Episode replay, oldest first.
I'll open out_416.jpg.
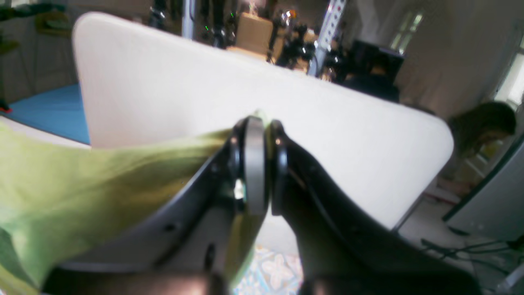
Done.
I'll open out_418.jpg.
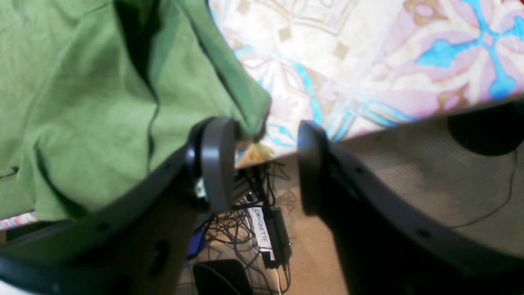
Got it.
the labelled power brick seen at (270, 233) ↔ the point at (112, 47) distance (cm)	84.4
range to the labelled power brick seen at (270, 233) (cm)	88.4
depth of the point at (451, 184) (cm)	69.2
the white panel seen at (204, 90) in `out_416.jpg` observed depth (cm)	40.5
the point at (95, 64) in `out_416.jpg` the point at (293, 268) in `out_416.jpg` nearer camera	point at (95, 64) in `out_416.jpg`
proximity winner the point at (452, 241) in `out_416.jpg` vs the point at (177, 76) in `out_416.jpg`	point at (177, 76) in `out_416.jpg`
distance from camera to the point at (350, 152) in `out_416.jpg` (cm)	42.4
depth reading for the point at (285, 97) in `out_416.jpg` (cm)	38.4
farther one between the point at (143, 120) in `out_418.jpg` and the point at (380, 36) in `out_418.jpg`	point at (143, 120) in `out_418.jpg`
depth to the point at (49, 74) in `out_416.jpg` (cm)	129.9
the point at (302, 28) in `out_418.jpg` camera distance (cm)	12.8
